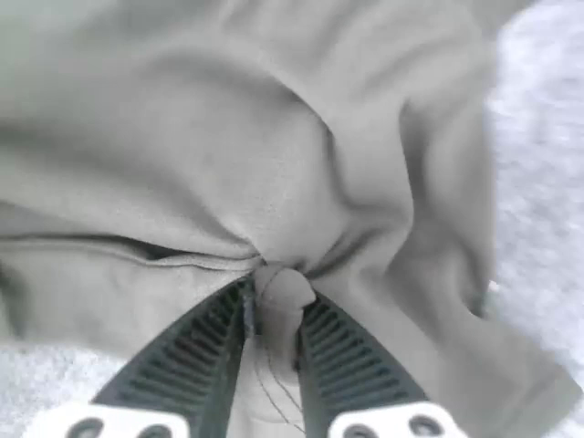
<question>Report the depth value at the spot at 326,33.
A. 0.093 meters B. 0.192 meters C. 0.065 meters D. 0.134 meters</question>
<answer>D</answer>
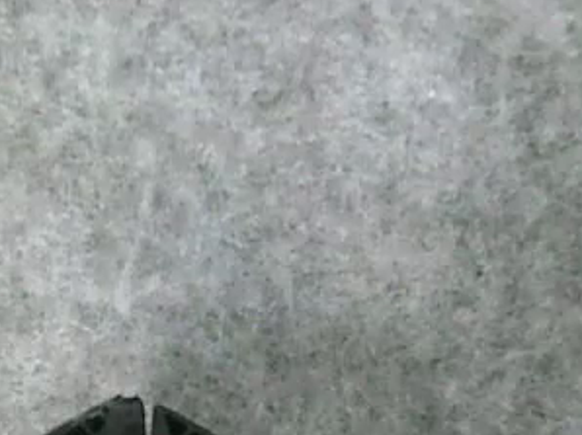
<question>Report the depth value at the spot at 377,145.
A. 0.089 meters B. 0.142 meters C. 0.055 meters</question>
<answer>B</answer>
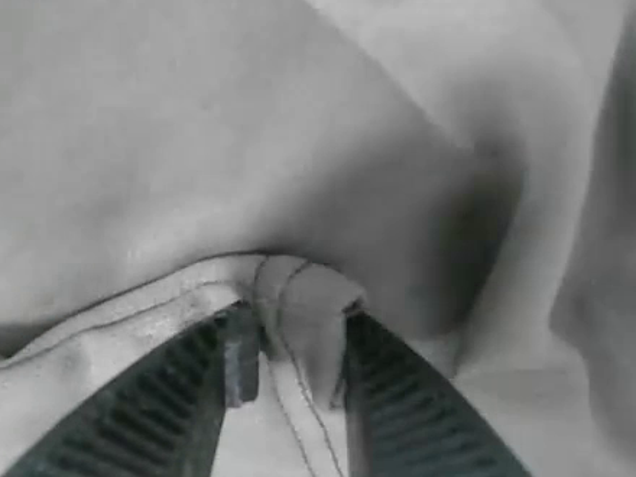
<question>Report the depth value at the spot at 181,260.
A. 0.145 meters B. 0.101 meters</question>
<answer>A</answer>
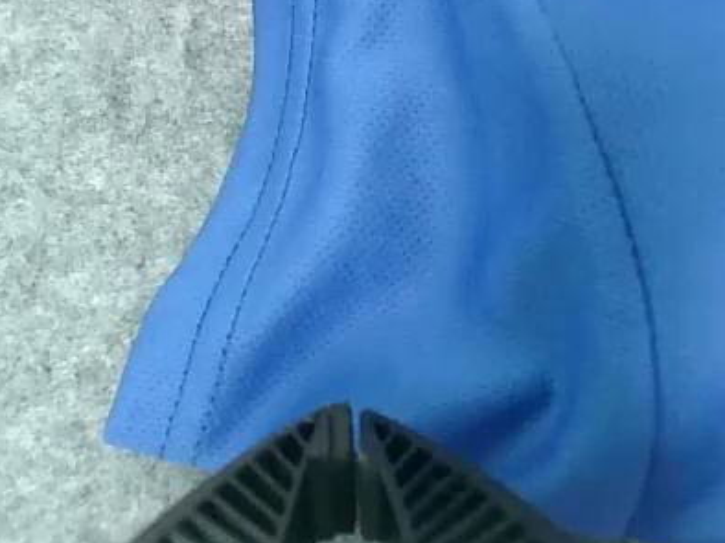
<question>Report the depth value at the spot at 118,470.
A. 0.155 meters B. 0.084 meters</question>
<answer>A</answer>
